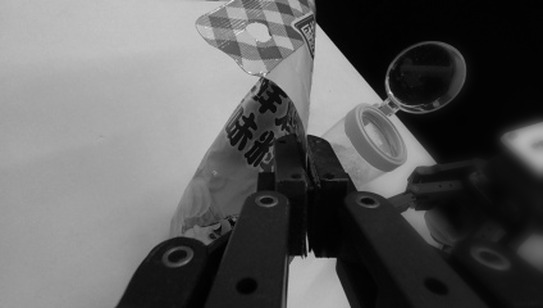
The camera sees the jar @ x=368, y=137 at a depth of 27.8 centimetres.
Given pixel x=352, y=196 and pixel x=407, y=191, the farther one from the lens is pixel x=407, y=191.
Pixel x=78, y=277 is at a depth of 17.4 centimetres.
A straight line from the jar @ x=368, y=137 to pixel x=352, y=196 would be 21.7 centimetres long.
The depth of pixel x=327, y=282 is 27.9 centimetres.
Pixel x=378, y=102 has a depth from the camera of 56.5 centimetres.
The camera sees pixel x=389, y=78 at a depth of 31.8 centimetres.
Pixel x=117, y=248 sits 19.3 centimetres from the camera.
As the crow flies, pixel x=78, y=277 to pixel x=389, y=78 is 33.7 centimetres.
